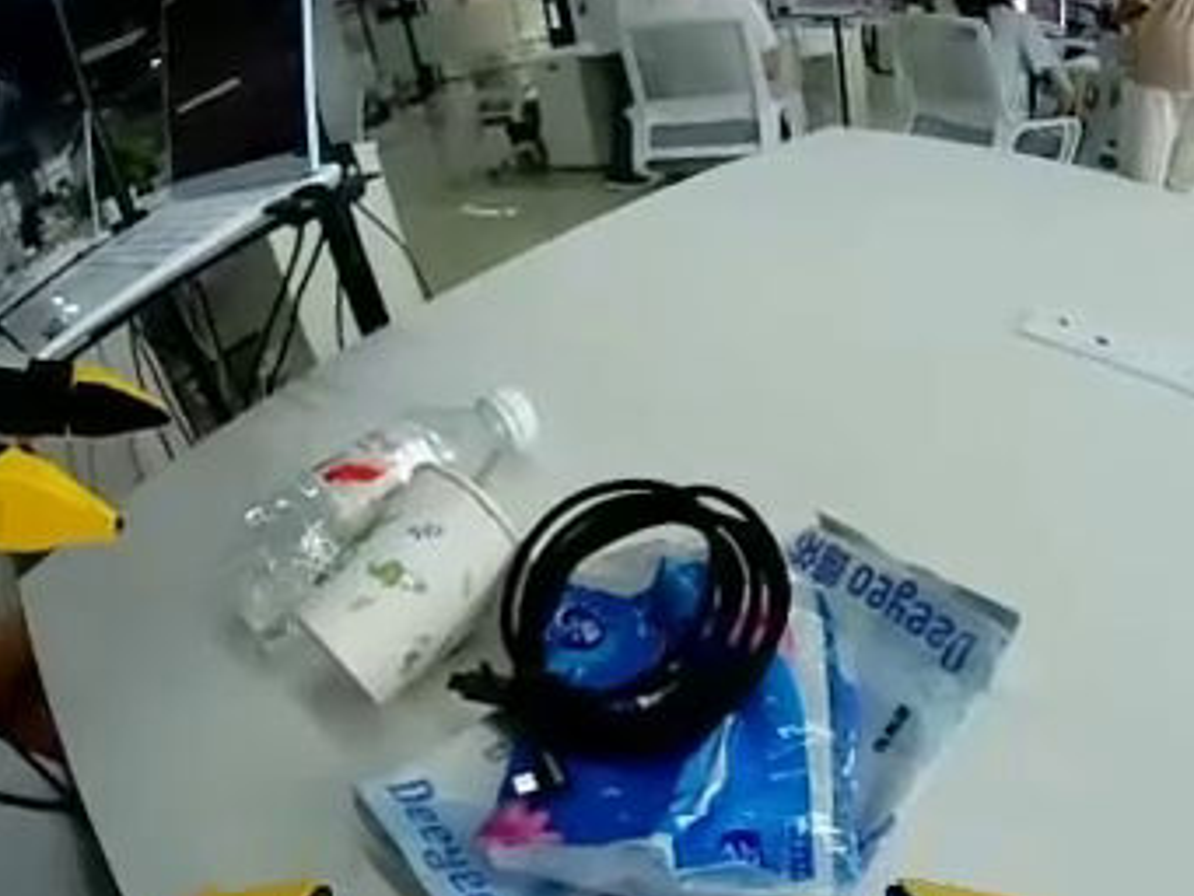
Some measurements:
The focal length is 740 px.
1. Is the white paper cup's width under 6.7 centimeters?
Yes.
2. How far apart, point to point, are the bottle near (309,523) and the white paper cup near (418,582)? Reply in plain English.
Estimated: 8.0 centimeters.
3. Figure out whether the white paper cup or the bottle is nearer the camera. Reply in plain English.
Closer: the white paper cup
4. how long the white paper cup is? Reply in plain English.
around 8.2 centimeters
